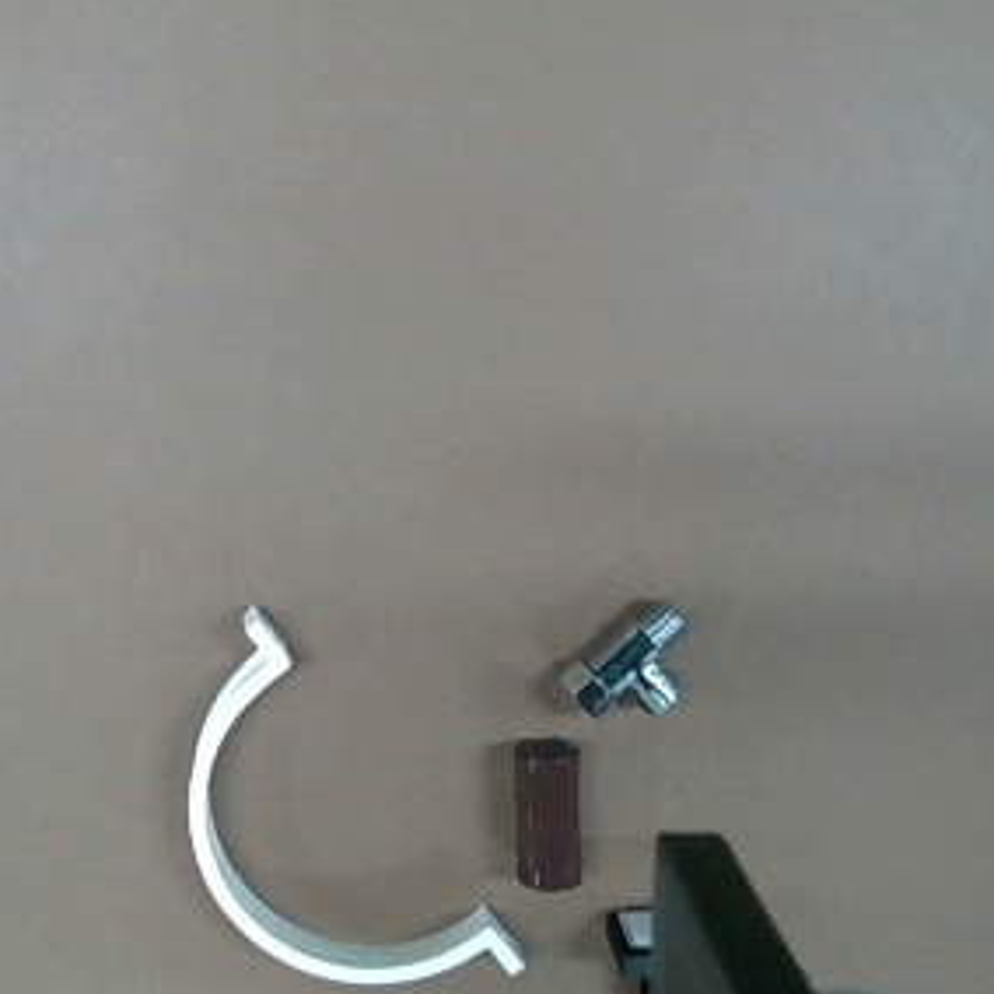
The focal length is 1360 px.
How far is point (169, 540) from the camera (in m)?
0.604
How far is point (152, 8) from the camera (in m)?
0.589
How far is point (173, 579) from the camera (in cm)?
60.6
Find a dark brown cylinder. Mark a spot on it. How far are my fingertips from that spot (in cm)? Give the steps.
Where the fingertips would meet: at (254, 909), depth ≈ 16.4 cm
Dark brown cylinder: at (551, 862), depth ≈ 59.6 cm
Forward = object depth - fingertip depth = 59.6 - 16.4 = 43.2 cm
Right of the fingertips ≈ 10.3 cm
Down from the fingertips ≈ 14.3 cm
Total distance = √(forward² + right² + down²) = √(43.2² + 10.3² + 14.3²) = 46.7 cm
